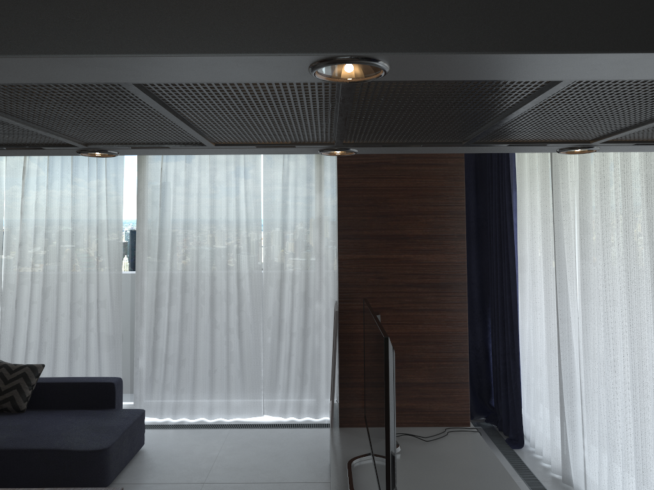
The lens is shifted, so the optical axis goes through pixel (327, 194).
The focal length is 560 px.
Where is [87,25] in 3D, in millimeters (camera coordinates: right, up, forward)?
(-146, 103, 344)

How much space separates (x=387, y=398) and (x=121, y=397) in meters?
3.27

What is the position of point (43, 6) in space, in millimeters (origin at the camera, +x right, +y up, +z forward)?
(-174, 115, 346)

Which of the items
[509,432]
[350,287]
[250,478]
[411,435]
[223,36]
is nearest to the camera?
[223,36]

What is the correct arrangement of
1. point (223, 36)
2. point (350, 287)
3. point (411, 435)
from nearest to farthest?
point (223, 36), point (411, 435), point (350, 287)

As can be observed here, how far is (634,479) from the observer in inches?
115

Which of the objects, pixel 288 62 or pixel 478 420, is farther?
pixel 478 420

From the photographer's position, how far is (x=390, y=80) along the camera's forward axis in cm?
40

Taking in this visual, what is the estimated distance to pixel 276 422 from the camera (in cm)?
499

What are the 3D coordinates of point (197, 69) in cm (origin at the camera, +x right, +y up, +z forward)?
(-9, 8, 37)

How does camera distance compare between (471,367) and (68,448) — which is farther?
(471,367)

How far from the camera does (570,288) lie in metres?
3.63

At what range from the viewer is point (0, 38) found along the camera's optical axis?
1.13 ft

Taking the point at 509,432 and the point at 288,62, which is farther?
the point at 509,432

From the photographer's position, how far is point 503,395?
15.3 ft

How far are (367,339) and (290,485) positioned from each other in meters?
1.43

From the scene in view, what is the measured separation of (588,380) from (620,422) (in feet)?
1.01

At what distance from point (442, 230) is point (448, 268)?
24cm

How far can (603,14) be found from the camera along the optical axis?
35 cm

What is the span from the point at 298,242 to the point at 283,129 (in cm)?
460

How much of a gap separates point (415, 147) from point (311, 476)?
3.75m

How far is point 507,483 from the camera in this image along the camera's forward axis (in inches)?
104

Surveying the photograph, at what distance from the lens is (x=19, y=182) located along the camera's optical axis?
17.3 feet
